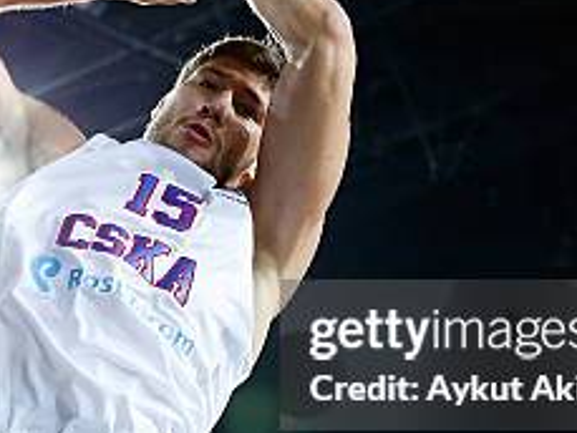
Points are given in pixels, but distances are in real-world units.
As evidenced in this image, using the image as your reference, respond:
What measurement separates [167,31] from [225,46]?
7.22 meters

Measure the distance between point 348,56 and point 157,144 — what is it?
0.99ft

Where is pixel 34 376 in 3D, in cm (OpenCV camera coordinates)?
(-33, 21, 288)

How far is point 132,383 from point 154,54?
25.0ft

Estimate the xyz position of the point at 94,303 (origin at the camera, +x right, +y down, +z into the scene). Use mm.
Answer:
(-256, 115, 2936)

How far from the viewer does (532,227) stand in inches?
460

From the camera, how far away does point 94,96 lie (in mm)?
10932

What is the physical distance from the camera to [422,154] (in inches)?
463

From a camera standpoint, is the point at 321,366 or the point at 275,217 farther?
the point at 321,366

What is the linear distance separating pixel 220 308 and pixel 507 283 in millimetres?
8582

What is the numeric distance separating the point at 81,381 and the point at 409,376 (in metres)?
8.71

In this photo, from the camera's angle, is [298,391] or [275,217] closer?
[275,217]

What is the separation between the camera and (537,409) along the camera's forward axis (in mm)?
11659

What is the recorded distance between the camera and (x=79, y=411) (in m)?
2.88

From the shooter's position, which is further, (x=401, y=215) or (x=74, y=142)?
(x=401, y=215)

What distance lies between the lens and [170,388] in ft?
9.71

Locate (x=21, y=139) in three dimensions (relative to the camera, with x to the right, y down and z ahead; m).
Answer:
(-0.38, -0.11, 3.17)

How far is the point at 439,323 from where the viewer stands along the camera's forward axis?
11456 millimetres

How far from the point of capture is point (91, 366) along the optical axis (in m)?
2.89

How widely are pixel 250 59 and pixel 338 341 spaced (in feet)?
26.7

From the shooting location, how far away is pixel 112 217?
301cm
